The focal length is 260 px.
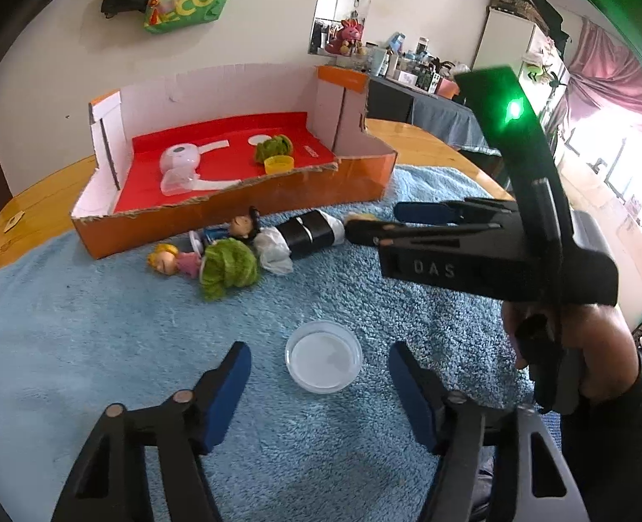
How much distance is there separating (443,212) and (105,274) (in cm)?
26.9

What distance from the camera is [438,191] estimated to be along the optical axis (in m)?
0.291

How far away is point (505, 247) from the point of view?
0.274 feet

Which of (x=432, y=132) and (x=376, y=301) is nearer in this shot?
(x=376, y=301)

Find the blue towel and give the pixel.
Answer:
(88, 345)

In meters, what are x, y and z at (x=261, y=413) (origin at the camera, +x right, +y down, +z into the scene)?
(-0.031, 0.077, 0.112)

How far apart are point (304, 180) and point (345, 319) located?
0.332 ft

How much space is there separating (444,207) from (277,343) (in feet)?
0.519

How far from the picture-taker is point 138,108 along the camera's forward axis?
0.227 m

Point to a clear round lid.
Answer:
[324,357]

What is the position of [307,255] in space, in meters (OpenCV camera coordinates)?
(-0.009, -0.004, 0.184)

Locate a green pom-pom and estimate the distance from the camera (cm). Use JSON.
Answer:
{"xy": [229, 267], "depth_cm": 14.0}

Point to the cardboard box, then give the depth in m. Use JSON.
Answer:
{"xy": [214, 209], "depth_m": 0.168}

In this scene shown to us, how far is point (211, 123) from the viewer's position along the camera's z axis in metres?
0.296

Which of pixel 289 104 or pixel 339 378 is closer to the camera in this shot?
pixel 339 378

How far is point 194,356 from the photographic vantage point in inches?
4.92

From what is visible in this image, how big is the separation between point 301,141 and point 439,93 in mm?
1319

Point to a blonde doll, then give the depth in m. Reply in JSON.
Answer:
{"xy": [168, 259], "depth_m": 0.149}

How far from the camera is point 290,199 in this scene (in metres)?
0.200

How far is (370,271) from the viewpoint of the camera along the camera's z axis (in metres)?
0.186

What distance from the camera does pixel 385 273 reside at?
0.407ft

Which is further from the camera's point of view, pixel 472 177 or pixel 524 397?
pixel 472 177
